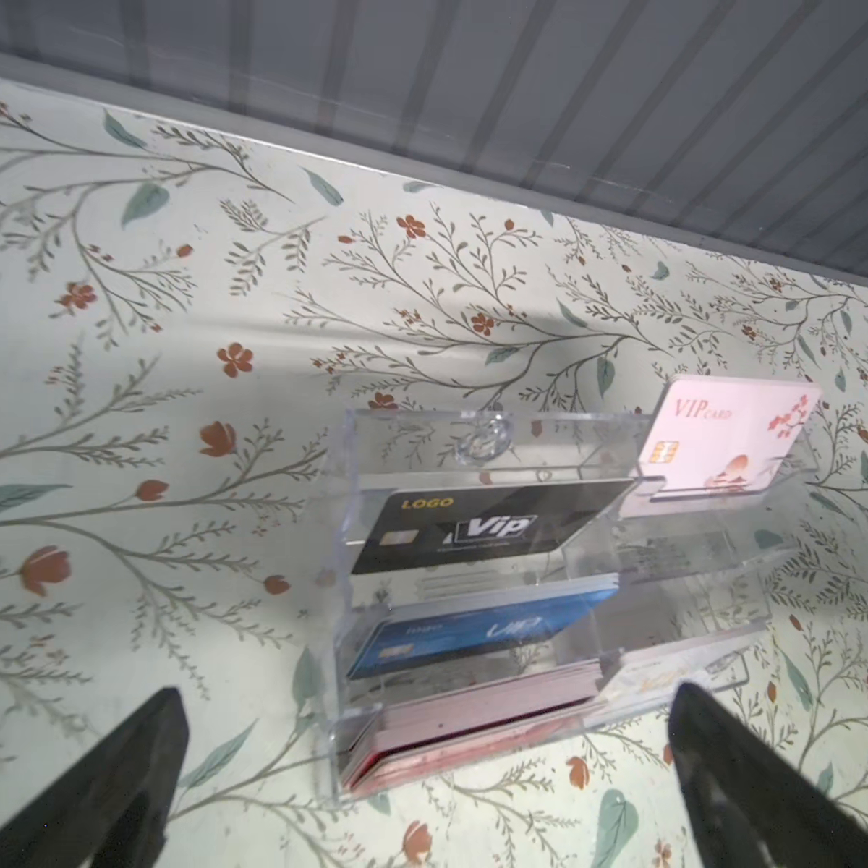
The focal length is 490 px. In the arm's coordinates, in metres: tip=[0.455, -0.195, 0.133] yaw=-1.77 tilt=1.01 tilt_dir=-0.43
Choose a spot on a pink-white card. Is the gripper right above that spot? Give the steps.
Pink-white card: at (725, 426)
Going straight down, the gripper lands at: (318, 721)
Offset right in the picture ≈ 0.131 m
Offset up in the picture ≈ 0.092 m
Picture right, in the arm's axes = (cos(yaw), sin(yaw)) = (cos(-1.77), sin(-1.77)) = (-0.198, -0.980)
Picture up, in the arm's axes = (-sin(yaw), cos(yaw)) = (0.980, -0.198)
Move = offset right × picture right + offset up × picture up = 0.131 × (-0.198, -0.980) + 0.092 × (0.980, -0.198) = (0.064, -0.147) m
Goal = tip + move = (0.455, -0.195) + (0.064, -0.147) = (0.519, -0.342) m
Length of the move = √(0.064² + (-0.147)²) = 0.160 m
Lined up (within 0.02 m)? 0.160 ≥ 0.02, so no
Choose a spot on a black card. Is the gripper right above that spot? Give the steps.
Black card: at (446, 526)
Going straight down, the gripper lands at: (318, 721)
Offset right in the picture ≈ 0.022 m
Offset up in the picture ≈ 0.049 m
Picture right, in the arm's axes = (cos(yaw), sin(yaw)) = (cos(-1.77), sin(-1.77)) = (-0.198, -0.980)
Picture up, in the arm's axes = (-sin(yaw), cos(yaw)) = (0.980, -0.198)
Move = offset right × picture right + offset up × picture up = 0.022 × (-0.198, -0.980) + 0.049 × (0.980, -0.198) = (0.044, -0.031) m
Goal = tip + move = (0.455, -0.195) + (0.044, -0.031) = (0.499, -0.226) m
Length of the move = √(0.044² + (-0.031)²) = 0.054 m
Lined up (within 0.02 m)? 0.054 ≥ 0.02, so no
